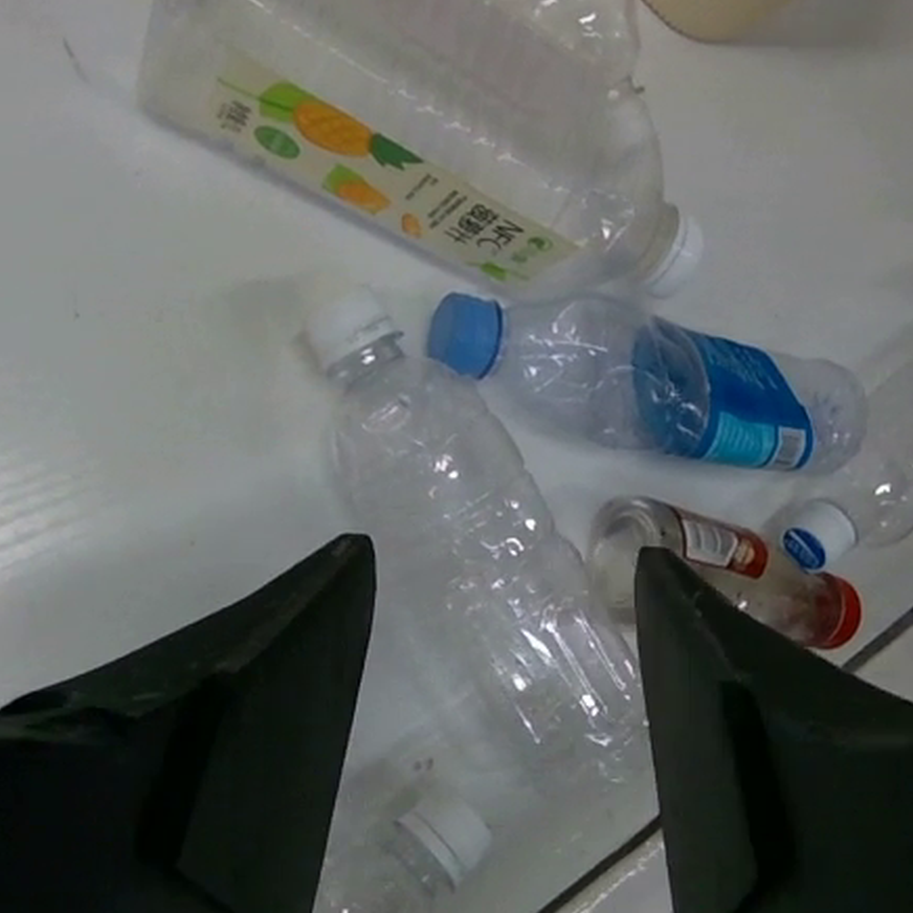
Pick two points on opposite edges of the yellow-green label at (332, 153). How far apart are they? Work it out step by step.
Physical size ≈ 13.5 cm
Edges: (214, 89), (543, 269)
Size in pixels = √((543 − 214)² + (269 − 89)²) = 375 px
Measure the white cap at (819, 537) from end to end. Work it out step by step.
Physical size ≈ 3.2 cm
Edges: (795, 513), (838, 555)
Size in pixels = √((838 − 795)² + (555 − 513)²) = 60 px
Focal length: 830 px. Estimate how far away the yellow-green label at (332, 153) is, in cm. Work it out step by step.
Distance = focal length × physical size / size in pixels = 830 × 13.5 / 375 = 29.9 cm
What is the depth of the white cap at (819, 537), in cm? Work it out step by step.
Distance = focal length × physical size / size in pixels = 830 × 3.2 / 60 = 44.3 cm
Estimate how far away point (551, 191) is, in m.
0.308
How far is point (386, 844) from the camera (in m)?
0.319
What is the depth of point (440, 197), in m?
0.304
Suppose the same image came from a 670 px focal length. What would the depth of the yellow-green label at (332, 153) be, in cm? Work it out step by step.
Distance = focal length × physical size / size in pixels = 670 × 13.5 / 375 = 24.1 cm
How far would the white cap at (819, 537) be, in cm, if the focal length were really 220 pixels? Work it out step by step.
Distance = focal length × physical size / size in pixels = 220 × 3.2 / 60 = 11.7 cm
